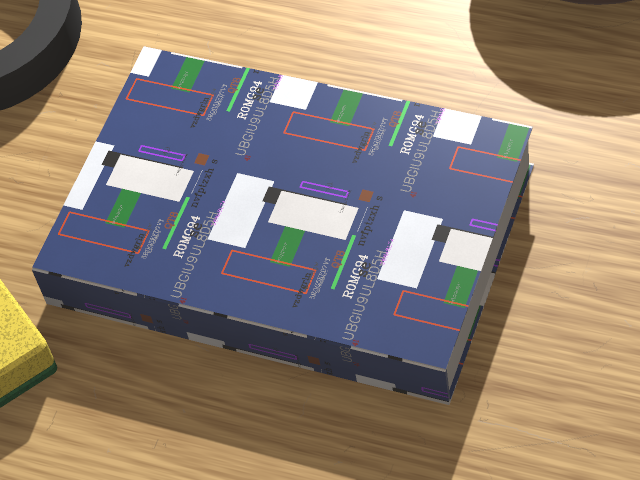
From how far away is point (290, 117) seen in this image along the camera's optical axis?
908 millimetres

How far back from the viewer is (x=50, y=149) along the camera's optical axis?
953mm

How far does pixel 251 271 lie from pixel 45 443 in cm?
12.2

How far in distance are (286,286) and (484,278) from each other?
0.092 meters

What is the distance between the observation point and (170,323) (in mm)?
873

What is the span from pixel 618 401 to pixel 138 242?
23.1 centimetres

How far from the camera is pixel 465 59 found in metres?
0.955

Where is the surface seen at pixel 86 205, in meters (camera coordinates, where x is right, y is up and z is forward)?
(-0.110, 0.016, 0.892)

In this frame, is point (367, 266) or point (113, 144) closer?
point (367, 266)

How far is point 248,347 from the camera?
866 mm

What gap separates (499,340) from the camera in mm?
861

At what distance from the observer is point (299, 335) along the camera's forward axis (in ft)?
2.755

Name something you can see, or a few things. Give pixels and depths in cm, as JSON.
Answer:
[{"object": "book", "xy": [290, 221], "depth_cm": 87.4}]

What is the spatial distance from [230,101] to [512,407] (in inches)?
8.13

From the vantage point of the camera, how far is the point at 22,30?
1.000m

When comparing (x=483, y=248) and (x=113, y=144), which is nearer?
(x=483, y=248)

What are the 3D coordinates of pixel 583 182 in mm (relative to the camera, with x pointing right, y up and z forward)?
(126, 27, 904)
